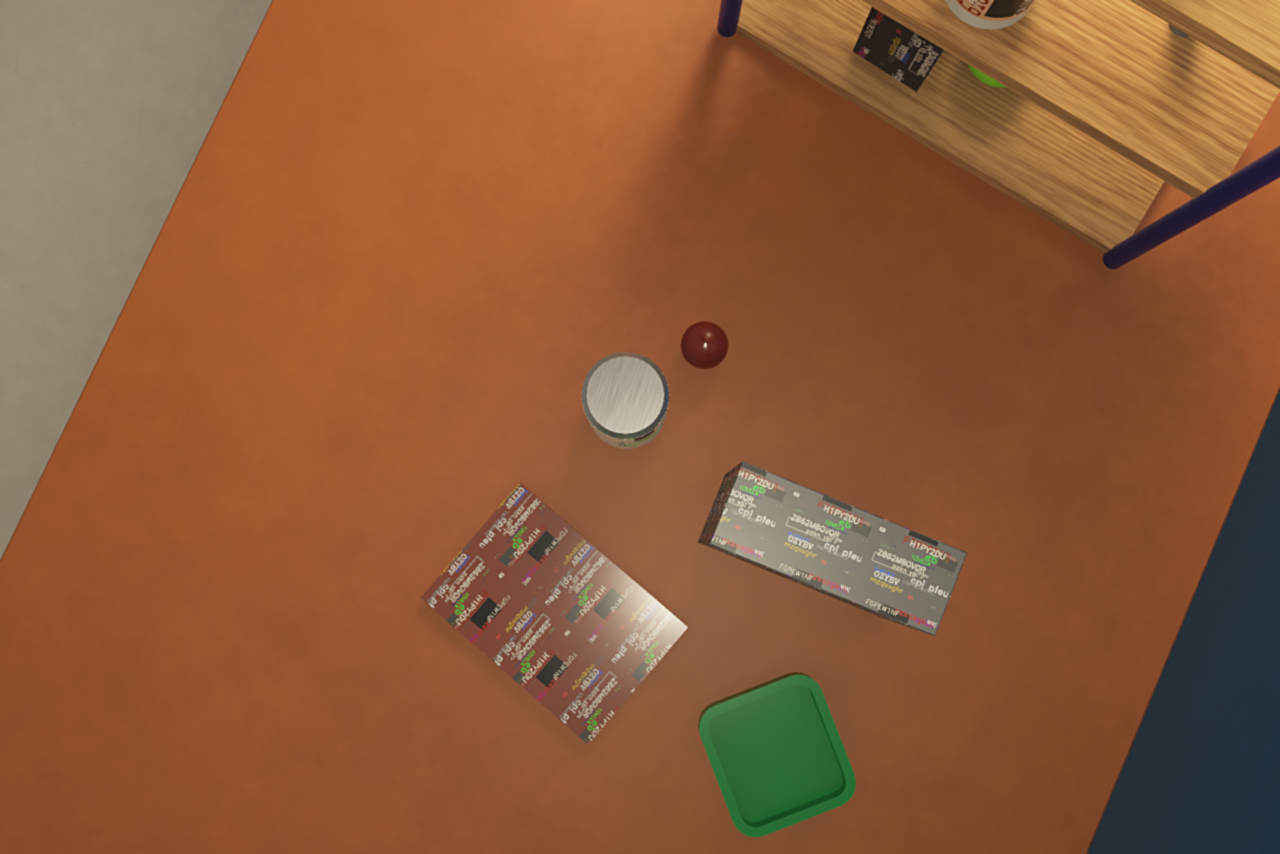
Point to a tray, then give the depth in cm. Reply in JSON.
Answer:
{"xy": [776, 754], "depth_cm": 110.2}

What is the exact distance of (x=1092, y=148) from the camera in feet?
3.701

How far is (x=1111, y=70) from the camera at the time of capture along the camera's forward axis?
0.943m

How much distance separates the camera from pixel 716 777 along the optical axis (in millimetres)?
1082

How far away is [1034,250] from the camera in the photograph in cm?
113.9

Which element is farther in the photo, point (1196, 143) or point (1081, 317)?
point (1081, 317)

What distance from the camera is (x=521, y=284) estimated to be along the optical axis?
113.7cm

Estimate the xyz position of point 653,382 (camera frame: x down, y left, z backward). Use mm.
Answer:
(-33, -10, -1007)

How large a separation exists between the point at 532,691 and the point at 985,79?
2.048 feet

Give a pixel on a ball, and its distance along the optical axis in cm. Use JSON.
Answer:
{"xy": [704, 345], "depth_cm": 109.3}

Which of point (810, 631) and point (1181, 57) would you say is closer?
point (1181, 57)

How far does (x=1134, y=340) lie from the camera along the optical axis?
1132 mm

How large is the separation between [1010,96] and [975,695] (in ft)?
1.647

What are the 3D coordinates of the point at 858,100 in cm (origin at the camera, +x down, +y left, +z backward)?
(-27.7, -18.5, -113.7)

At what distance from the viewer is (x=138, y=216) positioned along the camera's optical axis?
183.6 cm

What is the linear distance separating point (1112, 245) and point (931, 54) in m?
0.229

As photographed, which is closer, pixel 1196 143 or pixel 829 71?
pixel 1196 143

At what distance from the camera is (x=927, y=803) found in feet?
3.615

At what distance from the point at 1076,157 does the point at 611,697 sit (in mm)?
594
